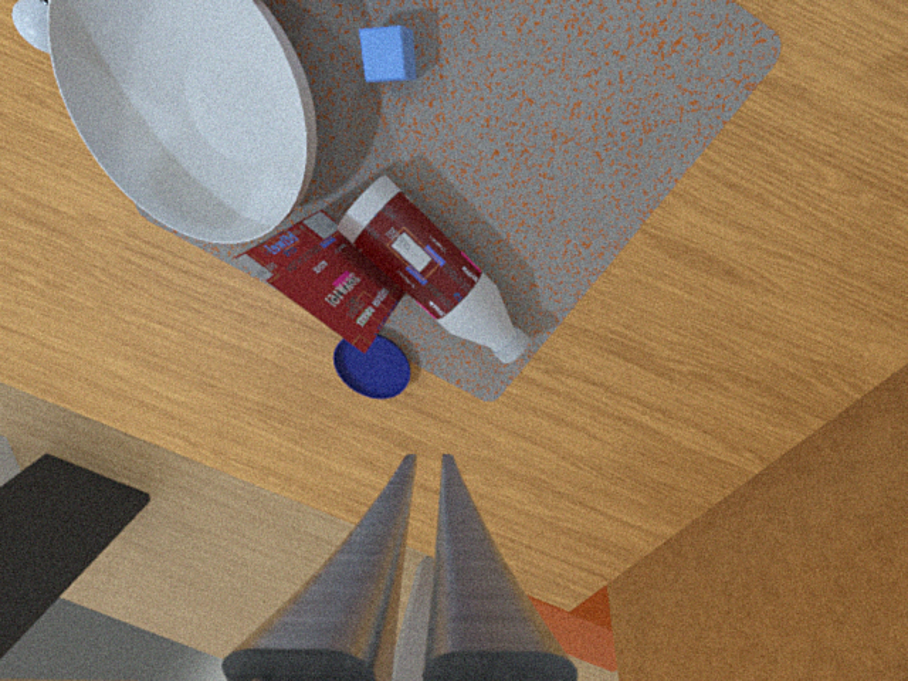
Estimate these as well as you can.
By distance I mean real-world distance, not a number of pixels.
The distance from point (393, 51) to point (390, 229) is 10.4 cm.
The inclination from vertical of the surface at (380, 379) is 89°.
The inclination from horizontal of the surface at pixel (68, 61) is 83°.
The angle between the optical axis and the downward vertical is 34°.
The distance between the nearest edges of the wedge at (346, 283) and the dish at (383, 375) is 3.8 cm.
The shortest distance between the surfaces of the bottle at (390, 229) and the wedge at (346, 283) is 0.8 cm.
